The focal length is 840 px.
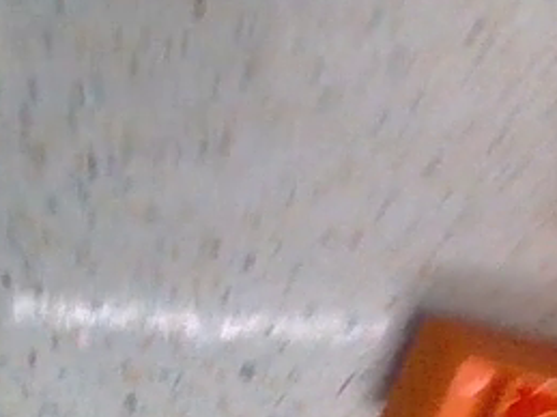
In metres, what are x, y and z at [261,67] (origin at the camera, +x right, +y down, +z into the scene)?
(-0.003, -0.029, 0.170)

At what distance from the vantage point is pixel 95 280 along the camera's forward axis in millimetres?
182

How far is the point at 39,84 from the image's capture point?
16.4 centimetres

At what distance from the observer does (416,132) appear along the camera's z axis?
0.18 m

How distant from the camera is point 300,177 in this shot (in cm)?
18.0

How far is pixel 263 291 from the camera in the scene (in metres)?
0.19

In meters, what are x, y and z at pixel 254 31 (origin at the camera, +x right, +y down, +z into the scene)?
(-0.005, -0.035, 0.167)

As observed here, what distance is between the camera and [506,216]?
0.630 ft

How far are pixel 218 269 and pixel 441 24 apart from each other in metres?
0.07

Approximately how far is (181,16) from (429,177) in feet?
0.21

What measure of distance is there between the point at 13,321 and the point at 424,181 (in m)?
0.10

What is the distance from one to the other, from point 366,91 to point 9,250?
0.08m

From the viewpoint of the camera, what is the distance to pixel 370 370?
7.96 inches

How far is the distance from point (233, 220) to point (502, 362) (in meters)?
0.07

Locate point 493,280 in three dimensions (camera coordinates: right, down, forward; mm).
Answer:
(51, 17, 198)

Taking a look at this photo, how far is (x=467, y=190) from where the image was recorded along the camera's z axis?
0.616 ft

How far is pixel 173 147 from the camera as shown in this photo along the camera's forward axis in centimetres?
17.3

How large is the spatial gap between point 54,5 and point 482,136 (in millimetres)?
93
